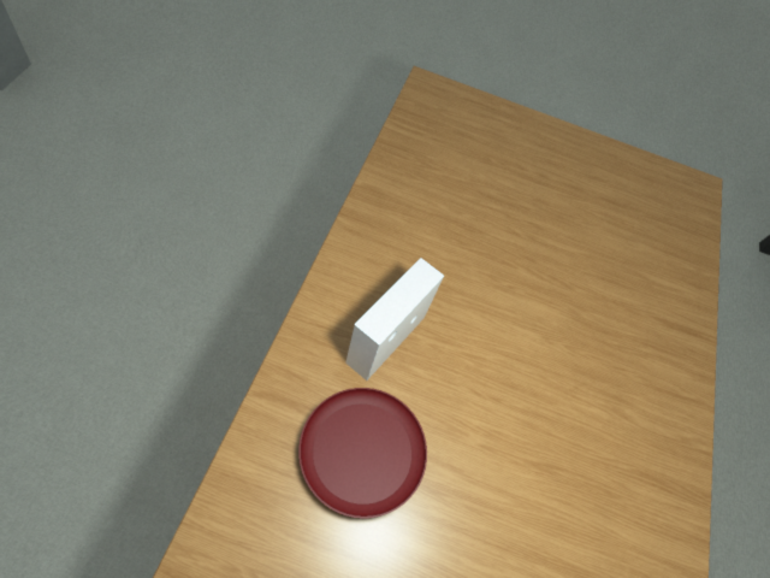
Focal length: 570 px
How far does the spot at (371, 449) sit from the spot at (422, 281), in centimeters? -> 26.0 centimetres
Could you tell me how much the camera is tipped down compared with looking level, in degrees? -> 59 deg
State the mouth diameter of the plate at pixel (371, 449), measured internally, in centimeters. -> 18.3 centimetres
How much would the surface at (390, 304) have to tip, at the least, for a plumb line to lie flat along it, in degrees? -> 90 deg
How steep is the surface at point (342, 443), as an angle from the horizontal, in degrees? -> 0 deg
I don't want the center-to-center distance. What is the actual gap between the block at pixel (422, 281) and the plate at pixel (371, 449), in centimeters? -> 1.9 centimetres
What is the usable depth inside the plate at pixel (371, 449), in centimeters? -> 1.5 centimetres
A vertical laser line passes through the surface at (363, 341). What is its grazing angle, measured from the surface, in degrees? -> 1 deg
